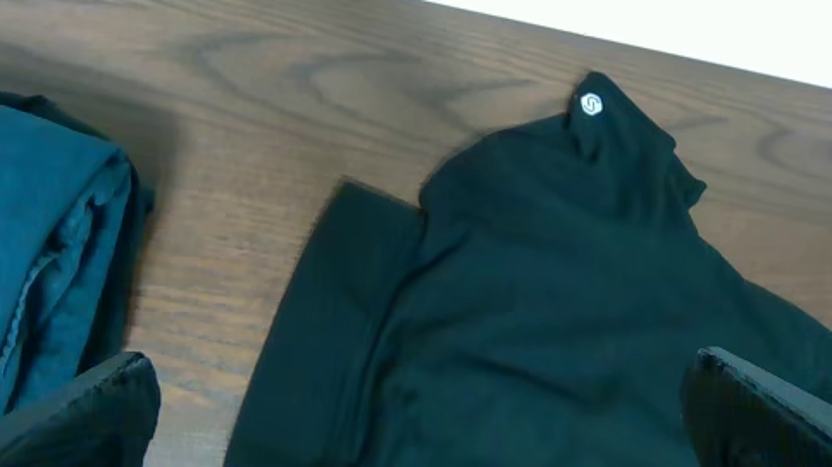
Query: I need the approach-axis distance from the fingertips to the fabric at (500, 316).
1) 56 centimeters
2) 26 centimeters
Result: 2) 26 centimeters
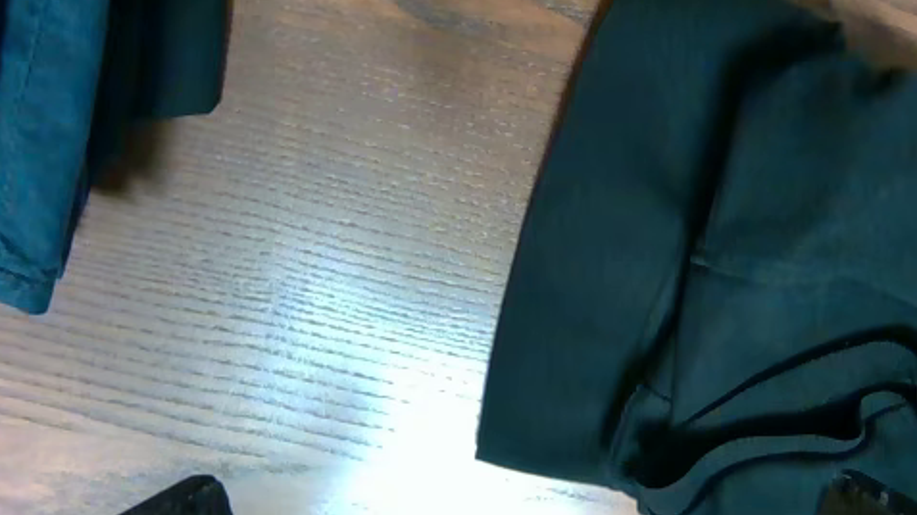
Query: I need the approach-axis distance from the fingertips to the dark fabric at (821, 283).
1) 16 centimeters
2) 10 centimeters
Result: 1) 16 centimeters
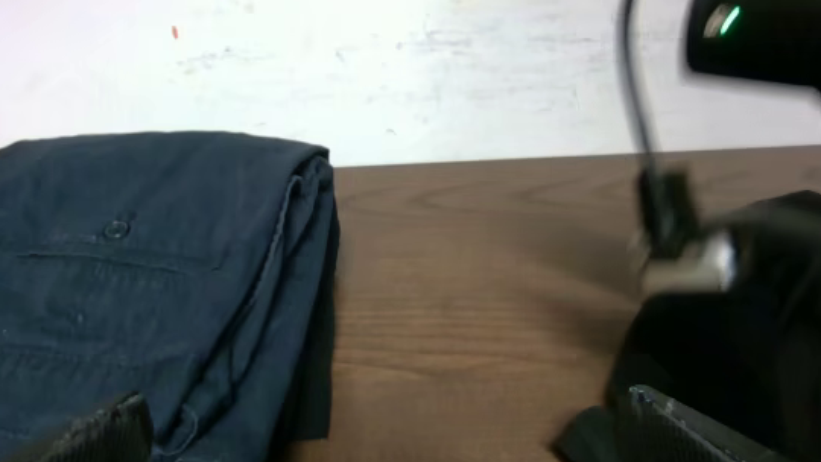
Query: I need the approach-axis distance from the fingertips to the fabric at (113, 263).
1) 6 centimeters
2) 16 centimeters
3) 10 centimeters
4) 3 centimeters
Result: 2) 16 centimeters
